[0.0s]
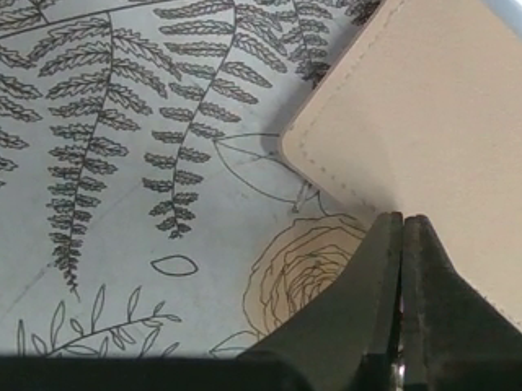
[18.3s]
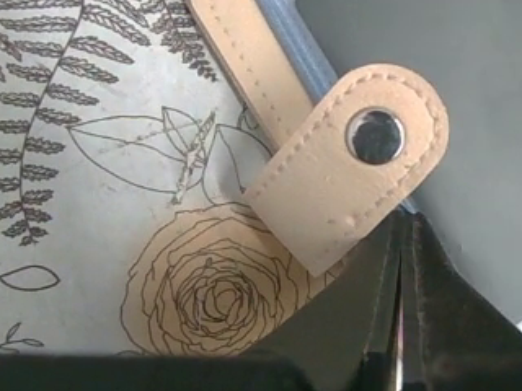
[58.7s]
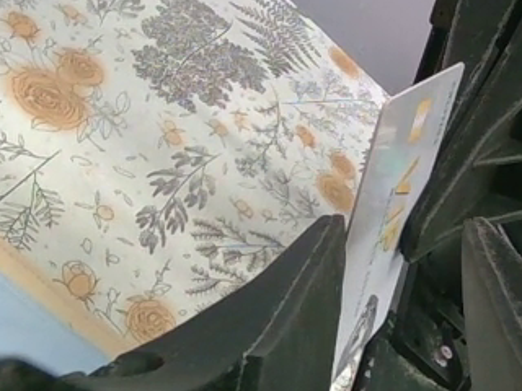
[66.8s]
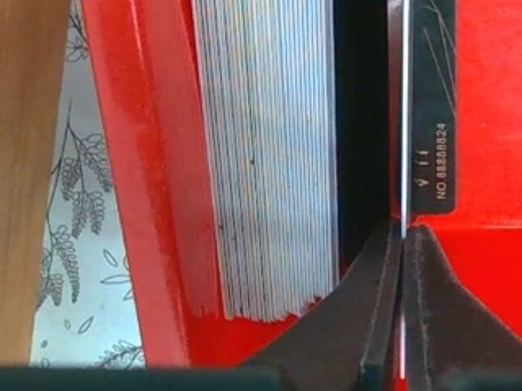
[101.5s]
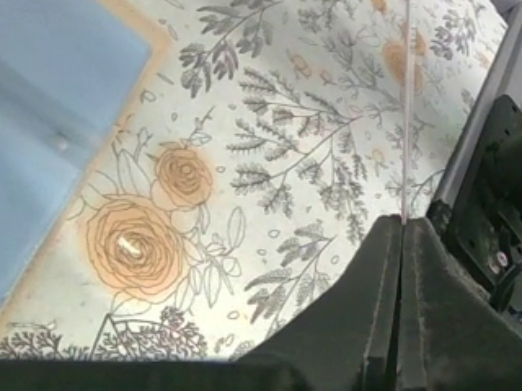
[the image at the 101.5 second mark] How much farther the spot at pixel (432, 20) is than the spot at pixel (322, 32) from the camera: 11.4 cm.
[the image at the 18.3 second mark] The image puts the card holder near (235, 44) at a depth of 14.4 cm.
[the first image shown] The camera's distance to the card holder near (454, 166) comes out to 16.4 cm.
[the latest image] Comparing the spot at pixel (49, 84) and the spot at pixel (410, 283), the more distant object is the spot at pixel (49, 84).
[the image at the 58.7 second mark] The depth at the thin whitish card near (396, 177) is 17.1 cm.
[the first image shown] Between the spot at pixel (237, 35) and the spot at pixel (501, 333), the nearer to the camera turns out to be the spot at pixel (501, 333).
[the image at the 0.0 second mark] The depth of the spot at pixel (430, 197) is 16.4 cm.
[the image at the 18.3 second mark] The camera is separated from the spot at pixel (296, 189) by 12.6 cm.
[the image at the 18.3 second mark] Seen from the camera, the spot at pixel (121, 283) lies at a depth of 14.2 cm.
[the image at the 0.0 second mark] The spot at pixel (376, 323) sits 8.8 cm from the camera.
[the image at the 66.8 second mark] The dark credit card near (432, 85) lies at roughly 18.9 cm from the camera.
